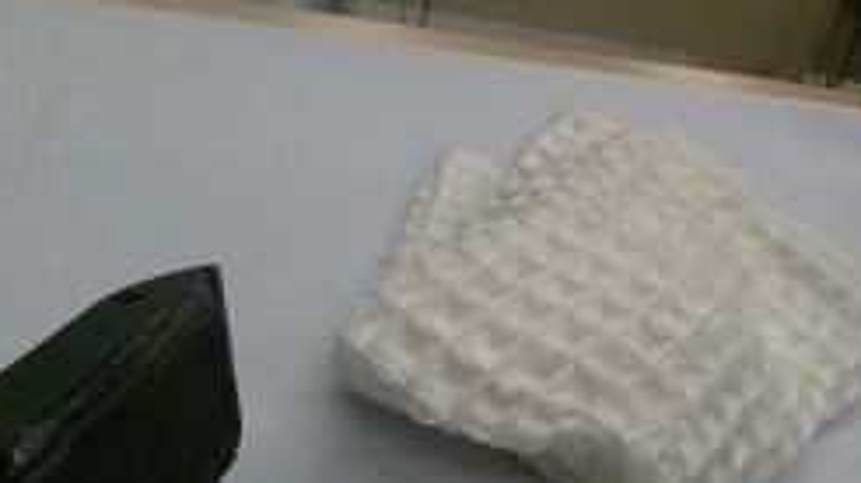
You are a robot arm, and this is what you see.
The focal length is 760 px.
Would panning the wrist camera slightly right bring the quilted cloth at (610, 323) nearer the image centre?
yes
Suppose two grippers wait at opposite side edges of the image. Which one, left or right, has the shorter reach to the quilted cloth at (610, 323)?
right
